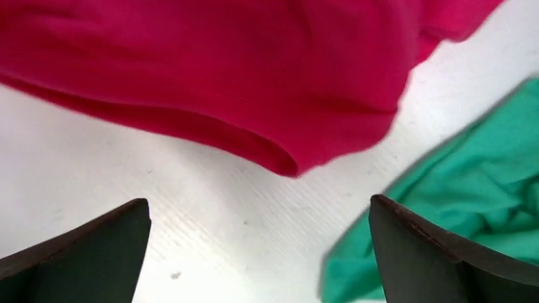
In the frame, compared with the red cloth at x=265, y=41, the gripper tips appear lower.
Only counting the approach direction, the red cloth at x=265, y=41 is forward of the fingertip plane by 4 in.
